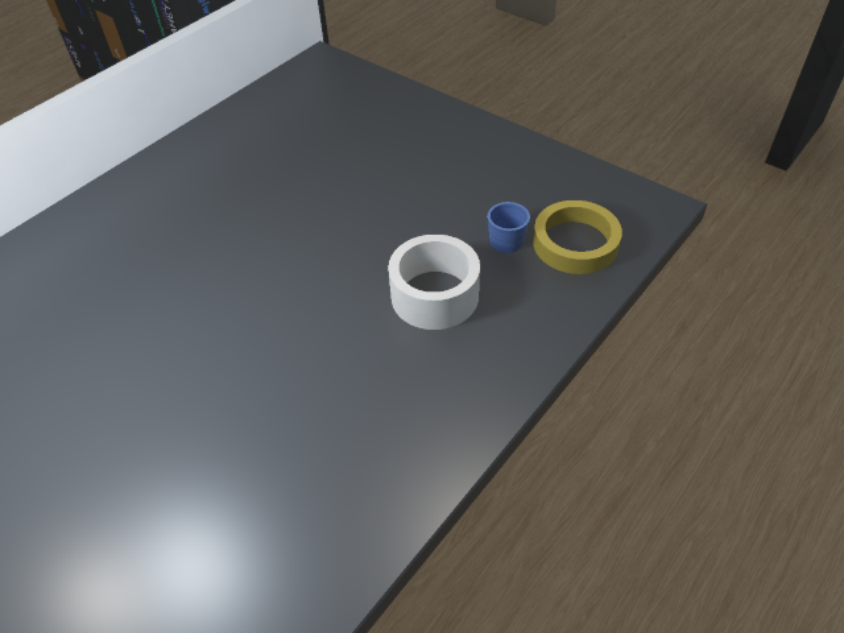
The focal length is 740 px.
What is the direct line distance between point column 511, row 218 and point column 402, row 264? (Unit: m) 0.15
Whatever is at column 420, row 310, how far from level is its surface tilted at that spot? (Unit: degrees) 90
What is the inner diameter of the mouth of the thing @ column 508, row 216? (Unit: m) 0.04
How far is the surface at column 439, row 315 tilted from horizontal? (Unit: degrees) 90
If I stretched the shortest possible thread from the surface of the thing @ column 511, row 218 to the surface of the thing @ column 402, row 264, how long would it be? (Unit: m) 0.05
